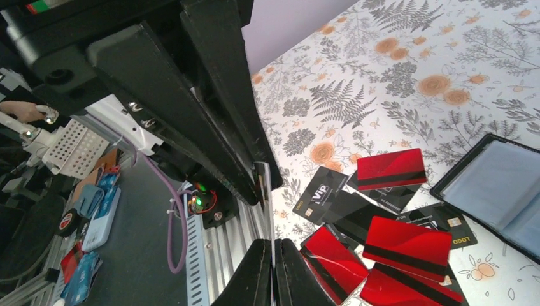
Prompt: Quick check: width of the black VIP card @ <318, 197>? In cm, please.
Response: 4.9 cm

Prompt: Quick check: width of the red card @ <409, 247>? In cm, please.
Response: 5.3 cm

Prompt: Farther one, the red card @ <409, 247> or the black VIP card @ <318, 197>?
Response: the black VIP card

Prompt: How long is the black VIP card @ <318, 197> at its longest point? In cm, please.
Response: 8.3 cm

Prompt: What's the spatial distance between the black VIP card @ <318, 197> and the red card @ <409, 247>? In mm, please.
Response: 138 mm

